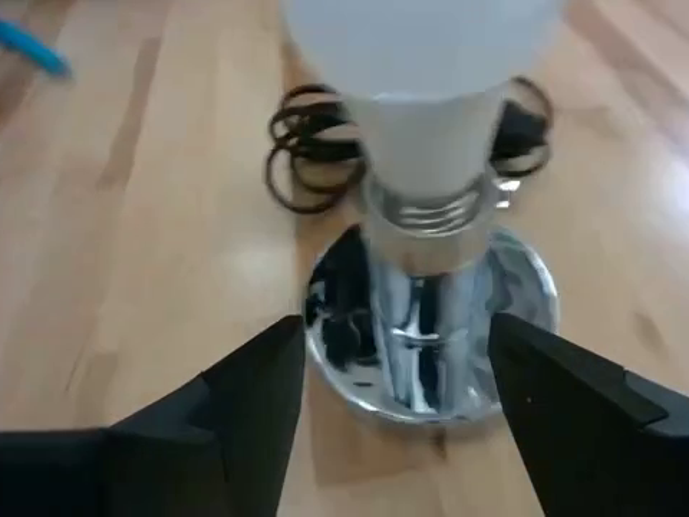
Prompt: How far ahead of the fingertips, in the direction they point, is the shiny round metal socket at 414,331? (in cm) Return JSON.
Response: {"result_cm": 5.0}

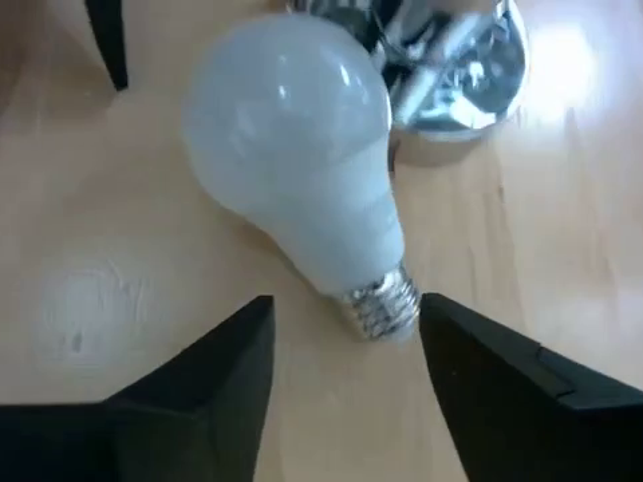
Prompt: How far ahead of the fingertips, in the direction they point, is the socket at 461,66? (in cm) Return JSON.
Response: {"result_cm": 8.2}

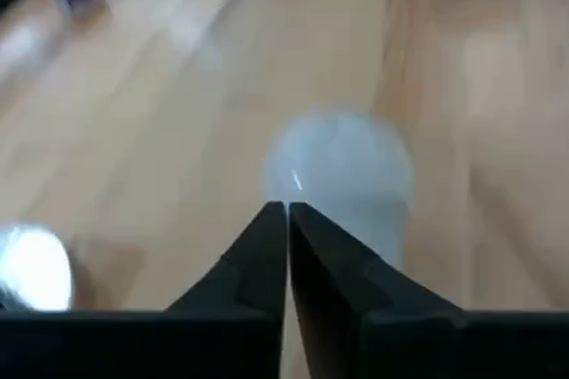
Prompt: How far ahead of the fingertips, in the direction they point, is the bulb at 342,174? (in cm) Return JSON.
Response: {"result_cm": 4.5}

